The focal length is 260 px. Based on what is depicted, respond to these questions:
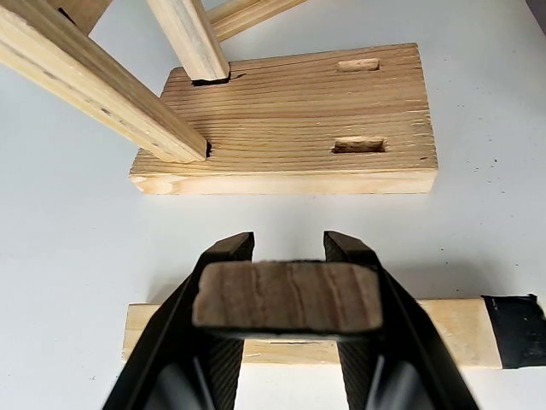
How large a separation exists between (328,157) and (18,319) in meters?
0.262

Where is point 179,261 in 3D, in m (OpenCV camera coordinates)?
(-0.075, 0.029, 0.191)

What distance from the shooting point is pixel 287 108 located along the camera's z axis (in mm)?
208

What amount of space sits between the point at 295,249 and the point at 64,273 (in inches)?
7.20

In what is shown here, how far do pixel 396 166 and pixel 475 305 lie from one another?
0.091 metres

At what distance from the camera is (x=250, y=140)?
0.201 meters

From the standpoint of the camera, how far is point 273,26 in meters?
0.298

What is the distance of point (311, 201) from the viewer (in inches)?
7.65

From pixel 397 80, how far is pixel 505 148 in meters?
0.091

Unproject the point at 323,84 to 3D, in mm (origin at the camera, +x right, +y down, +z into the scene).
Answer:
(35, -113, 212)

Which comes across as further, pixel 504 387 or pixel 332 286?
pixel 504 387

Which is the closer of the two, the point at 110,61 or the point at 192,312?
the point at 192,312

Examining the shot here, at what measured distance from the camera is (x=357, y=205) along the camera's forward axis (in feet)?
0.611

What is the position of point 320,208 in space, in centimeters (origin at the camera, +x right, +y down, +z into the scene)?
(2.9, -1.0, 19.1)

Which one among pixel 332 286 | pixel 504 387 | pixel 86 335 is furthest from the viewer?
pixel 86 335

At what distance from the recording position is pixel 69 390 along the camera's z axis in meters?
0.165

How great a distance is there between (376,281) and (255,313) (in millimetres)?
31

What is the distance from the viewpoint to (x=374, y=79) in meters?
0.204

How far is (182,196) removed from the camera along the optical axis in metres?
0.218

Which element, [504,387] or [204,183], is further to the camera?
[204,183]

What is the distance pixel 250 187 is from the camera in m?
0.202

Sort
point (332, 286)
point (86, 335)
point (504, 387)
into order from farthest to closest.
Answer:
1. point (86, 335)
2. point (504, 387)
3. point (332, 286)

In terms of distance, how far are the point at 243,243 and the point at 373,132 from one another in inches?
5.65
